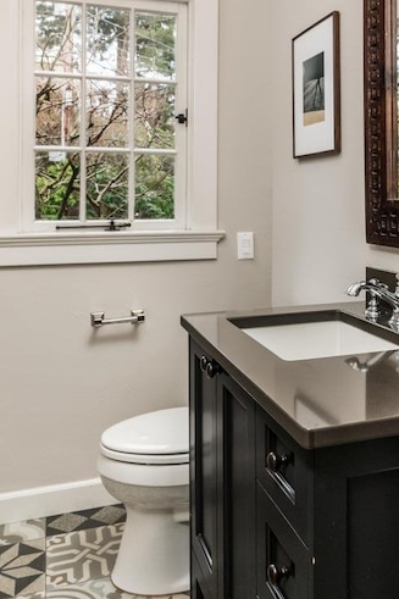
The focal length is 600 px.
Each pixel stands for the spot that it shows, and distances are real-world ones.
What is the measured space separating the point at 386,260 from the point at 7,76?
62.8 inches

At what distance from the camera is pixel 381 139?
1.69m

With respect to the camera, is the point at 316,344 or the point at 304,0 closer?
the point at 316,344

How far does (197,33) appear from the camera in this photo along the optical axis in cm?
244

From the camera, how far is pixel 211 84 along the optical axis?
249 cm

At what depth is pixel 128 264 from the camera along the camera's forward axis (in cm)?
255

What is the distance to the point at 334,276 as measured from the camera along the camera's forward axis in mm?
2117

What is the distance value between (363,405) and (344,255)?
1.10 m

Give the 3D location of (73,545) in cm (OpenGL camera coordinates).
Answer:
(-44, -87, -243)

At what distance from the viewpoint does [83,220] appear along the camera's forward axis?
100 inches

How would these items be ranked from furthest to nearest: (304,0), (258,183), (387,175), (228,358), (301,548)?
(258,183), (304,0), (387,175), (228,358), (301,548)

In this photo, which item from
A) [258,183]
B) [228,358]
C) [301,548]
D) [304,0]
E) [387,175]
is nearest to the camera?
[301,548]

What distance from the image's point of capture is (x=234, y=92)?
8.34 ft

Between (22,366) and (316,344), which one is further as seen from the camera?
(22,366)

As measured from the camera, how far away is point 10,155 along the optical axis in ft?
7.72

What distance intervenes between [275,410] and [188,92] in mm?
1857

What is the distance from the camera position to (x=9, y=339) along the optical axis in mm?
2489

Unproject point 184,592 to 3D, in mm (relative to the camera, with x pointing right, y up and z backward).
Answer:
(-33, -918, -2136)

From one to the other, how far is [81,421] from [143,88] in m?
1.41

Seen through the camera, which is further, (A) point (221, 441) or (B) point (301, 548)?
(A) point (221, 441)

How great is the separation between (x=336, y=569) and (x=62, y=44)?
2.17m

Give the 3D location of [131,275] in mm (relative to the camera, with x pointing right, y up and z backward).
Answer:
(-278, 115, -2558)
